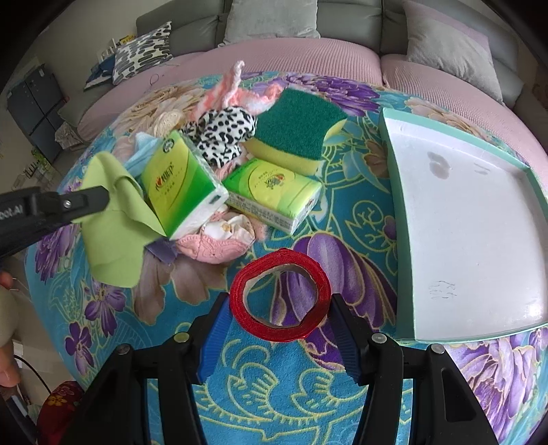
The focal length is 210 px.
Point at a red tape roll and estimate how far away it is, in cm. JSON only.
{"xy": [282, 260], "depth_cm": 12.1}
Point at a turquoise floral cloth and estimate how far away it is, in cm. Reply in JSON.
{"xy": [271, 393], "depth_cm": 11.0}
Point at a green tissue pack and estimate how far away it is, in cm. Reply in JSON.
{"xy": [265, 190], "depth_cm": 14.0}
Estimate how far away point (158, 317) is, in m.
0.138
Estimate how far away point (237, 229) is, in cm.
14.2
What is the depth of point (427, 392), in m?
0.045
